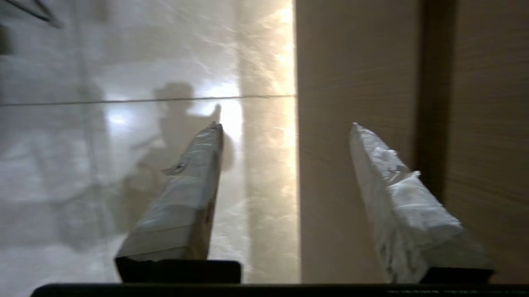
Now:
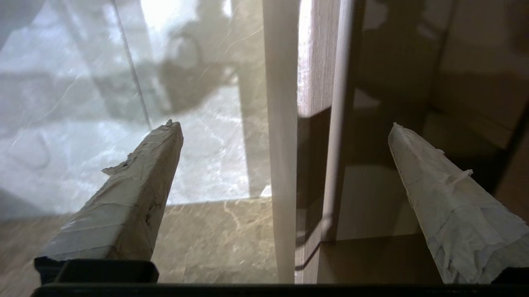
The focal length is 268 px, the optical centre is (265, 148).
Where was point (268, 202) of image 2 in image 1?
out of view
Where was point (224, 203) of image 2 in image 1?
out of view
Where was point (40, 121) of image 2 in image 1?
out of view
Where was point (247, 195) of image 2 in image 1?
out of view
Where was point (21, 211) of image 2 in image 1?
out of view
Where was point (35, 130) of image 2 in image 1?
out of view
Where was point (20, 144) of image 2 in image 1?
out of view
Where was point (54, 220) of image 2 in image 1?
out of view
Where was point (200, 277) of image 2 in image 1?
out of view
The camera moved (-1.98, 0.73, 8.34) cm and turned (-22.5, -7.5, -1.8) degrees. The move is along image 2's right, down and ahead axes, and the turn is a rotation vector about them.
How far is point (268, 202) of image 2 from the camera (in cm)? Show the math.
Same point in image 1: out of view, so can't triangulate
Depth by eye: about 70.2 cm
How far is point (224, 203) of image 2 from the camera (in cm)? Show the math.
Same point in image 1: out of view, so can't triangulate
Depth by eye: about 71.4 cm
